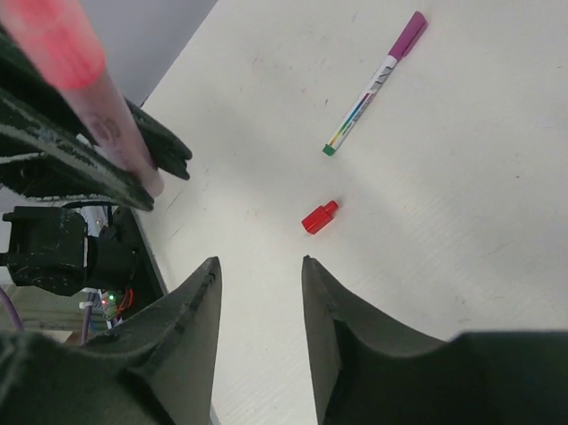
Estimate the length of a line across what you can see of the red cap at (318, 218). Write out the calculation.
Physical span ≈ 3.5 cm
Opposite edges: (306, 229), (337, 203)
Span in pixels = √((337 - 306)² + (229 - 203)²) = 40 px
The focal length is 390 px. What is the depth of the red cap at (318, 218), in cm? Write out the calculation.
Depth = focal length · physical span / span in pixels = 390 · 3.5 / 40 = 34.1 cm
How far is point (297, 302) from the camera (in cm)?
33.6
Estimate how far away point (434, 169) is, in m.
0.29
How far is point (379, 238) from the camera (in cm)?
30.4
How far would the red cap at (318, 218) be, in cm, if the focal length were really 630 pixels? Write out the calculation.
Depth = focal length · physical span / span in pixels = 630 · 3.5 / 40 = 55.1 cm
